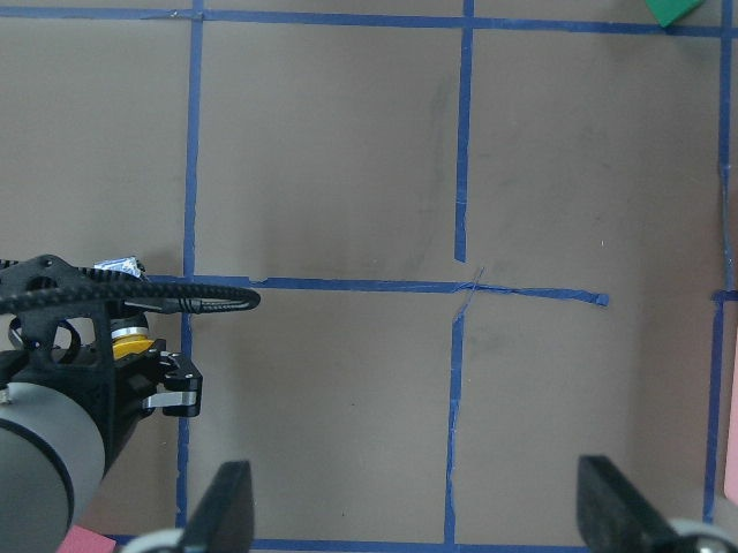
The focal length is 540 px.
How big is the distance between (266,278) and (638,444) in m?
0.370

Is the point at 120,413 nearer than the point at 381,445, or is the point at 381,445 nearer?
the point at 120,413

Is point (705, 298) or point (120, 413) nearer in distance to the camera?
point (120, 413)

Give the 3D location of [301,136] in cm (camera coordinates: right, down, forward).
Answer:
(-6.1, -12.7, 47.8)

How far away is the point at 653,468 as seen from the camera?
48.8 cm

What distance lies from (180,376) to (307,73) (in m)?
0.284

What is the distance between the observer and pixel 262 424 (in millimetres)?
483

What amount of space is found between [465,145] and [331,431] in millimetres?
284

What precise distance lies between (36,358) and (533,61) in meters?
0.445

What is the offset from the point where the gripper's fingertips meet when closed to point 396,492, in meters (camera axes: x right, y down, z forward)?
(0.011, 0.137, 0.325)

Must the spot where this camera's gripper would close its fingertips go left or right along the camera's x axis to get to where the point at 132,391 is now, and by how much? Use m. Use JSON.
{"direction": "left", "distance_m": 0.148}

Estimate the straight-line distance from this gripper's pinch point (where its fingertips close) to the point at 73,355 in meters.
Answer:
0.221

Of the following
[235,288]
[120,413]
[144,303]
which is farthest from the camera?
[235,288]

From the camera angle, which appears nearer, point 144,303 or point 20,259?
point 144,303

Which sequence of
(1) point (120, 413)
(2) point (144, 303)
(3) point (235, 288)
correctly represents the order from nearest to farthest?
(1) point (120, 413)
(2) point (144, 303)
(3) point (235, 288)

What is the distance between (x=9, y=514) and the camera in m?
0.195

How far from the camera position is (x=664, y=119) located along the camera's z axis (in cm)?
48.1

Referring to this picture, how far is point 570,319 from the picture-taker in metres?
0.484

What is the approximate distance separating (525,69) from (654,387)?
0.311 meters

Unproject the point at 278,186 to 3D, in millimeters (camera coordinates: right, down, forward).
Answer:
(-82, -83, 478)

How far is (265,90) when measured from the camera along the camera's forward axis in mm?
476

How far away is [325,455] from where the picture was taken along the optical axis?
1.588 feet

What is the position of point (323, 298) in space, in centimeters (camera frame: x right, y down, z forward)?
(-4.2, 1.8, 48.1)

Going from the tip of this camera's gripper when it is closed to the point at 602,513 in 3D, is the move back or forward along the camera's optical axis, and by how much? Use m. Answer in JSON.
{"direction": "back", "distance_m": 0.031}

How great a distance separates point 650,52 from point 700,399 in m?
0.318

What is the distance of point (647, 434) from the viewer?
0.487 meters

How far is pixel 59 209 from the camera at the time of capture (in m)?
0.476
